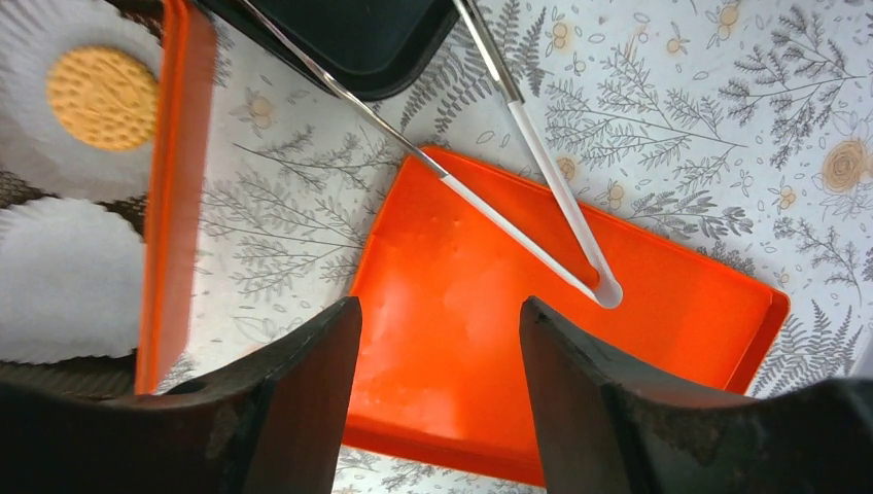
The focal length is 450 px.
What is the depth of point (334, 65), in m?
0.240
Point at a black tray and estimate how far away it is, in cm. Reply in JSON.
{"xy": [371, 38], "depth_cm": 24.2}
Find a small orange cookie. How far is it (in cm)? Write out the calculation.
Pixel: (101, 82)
Edge pixels: (98, 148), (105, 47)
Apparent size = √((105 − 98)² + (148 − 47)²) = 101 px
True size ≈ 4.7 cm
Distance from the camera = focal length × true size / apparent size = 450 × 4.7 / 101 = 20.9 cm
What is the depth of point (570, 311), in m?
0.316
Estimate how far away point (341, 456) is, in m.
0.312
